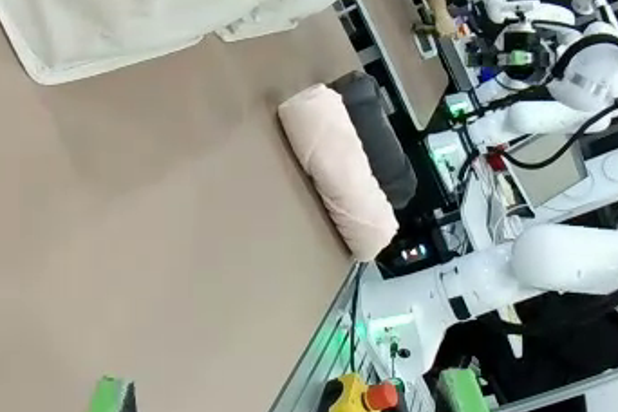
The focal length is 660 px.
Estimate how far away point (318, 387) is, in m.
0.922
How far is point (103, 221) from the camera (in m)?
0.442
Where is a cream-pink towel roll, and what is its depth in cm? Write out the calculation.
Location: (313, 116)
Edge pixels: (302, 91), (376, 253)
Apparent size = √((376 − 302)² + (253 − 91)²) = 178 px
Real size ≈ 21.4 cm
Distance = focal length × real size / apparent size = 660 × 21.4 / 178 = 79.3 cm
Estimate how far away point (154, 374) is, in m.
0.431
